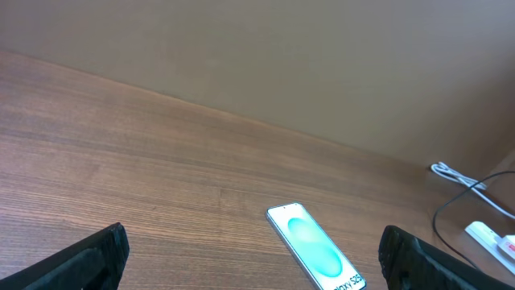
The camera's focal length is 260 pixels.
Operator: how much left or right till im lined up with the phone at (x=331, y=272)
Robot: Right: 92 millimetres
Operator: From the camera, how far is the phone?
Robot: 320 millimetres
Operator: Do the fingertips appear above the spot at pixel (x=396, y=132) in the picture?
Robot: No
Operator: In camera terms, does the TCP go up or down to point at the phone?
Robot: Down
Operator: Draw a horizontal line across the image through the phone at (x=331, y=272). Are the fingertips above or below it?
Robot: Above
